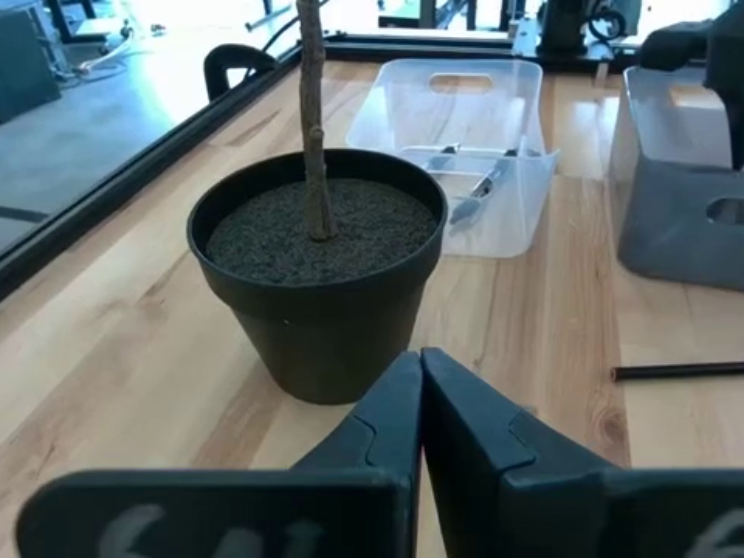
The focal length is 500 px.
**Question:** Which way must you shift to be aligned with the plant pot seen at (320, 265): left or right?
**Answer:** left

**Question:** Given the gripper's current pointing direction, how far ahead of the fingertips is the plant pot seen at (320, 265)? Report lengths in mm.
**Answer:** 122

